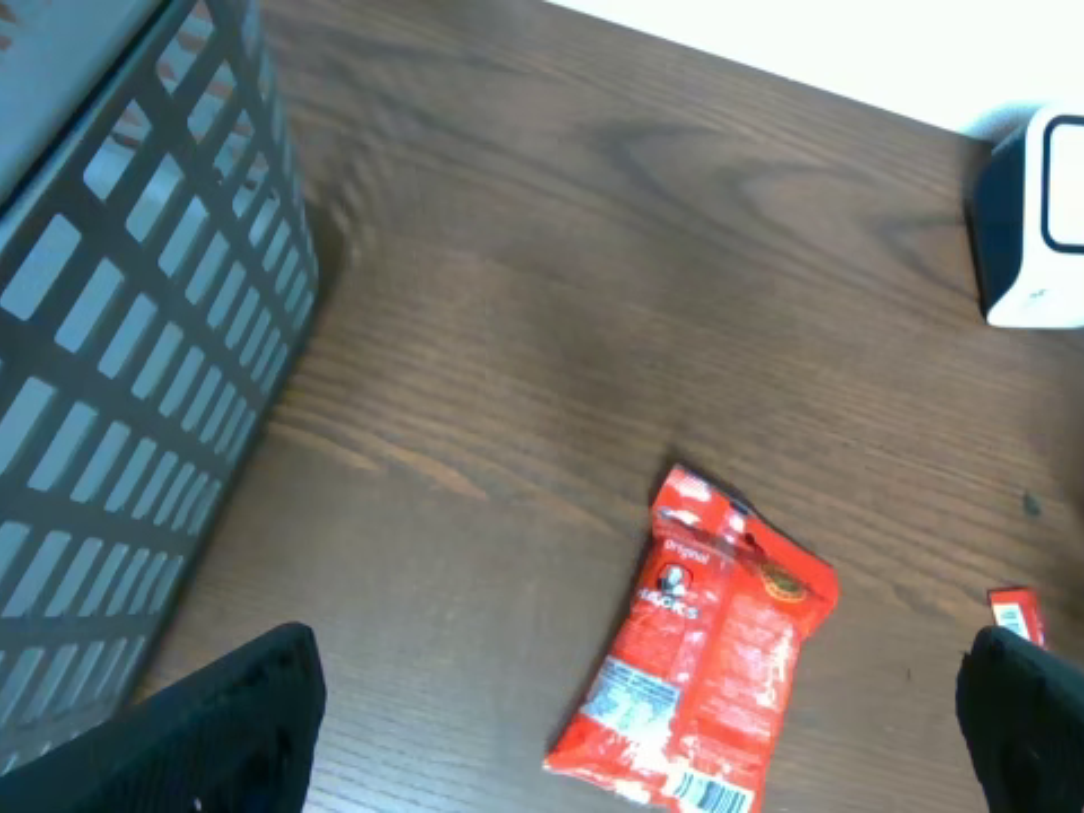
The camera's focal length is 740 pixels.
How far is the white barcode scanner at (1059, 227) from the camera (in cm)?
47.3
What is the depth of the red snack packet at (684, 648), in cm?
38.0
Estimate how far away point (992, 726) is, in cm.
8.7
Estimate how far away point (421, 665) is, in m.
0.382
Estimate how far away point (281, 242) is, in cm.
31.4
